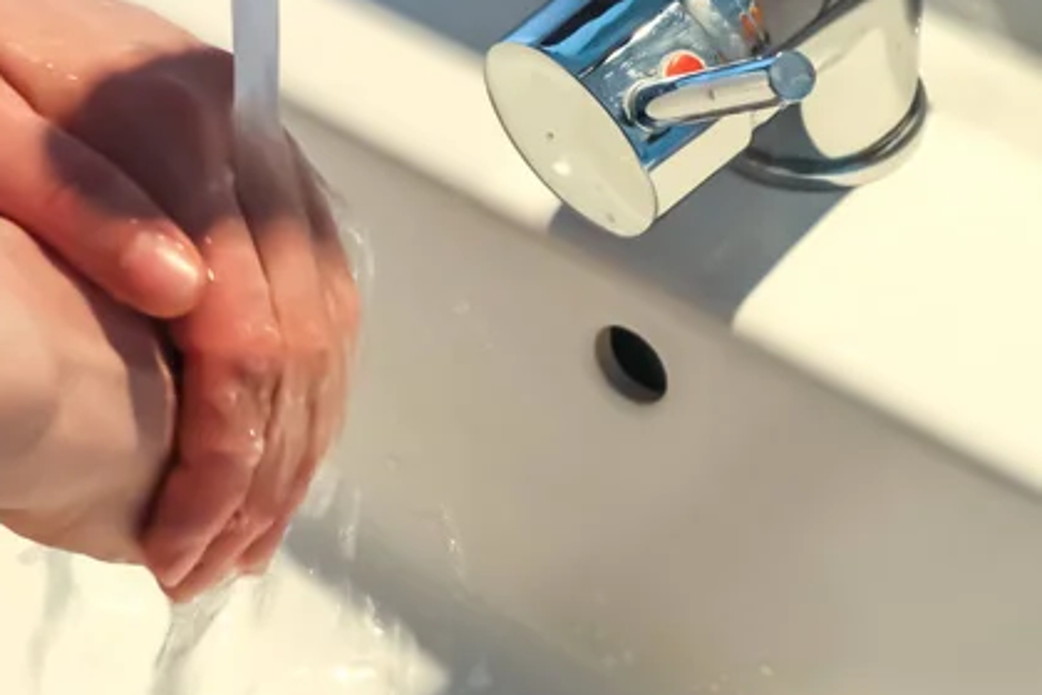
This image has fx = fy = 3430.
How far should the jaws open to grab the faucet handle lever at pixel <723, 90>, in centimetres? 0.9 centimeters
Report the depth value at the faucet handle lever at pixel <723, 90>. In centimetres, please. 66.9 centimeters
